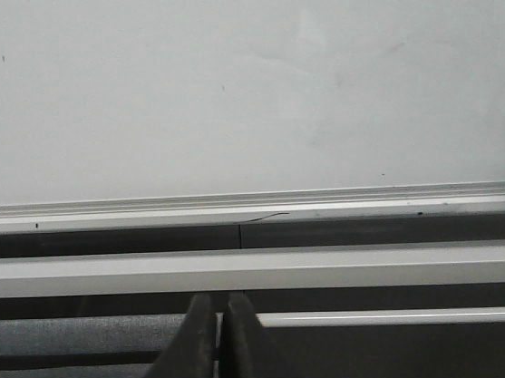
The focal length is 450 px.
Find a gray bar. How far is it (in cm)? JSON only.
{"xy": [218, 270], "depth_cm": 28.4}
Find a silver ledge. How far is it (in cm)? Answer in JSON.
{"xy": [218, 207], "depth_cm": 25.9}
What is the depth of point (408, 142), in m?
0.231
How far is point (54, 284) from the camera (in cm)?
29.5
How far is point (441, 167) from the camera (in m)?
0.239
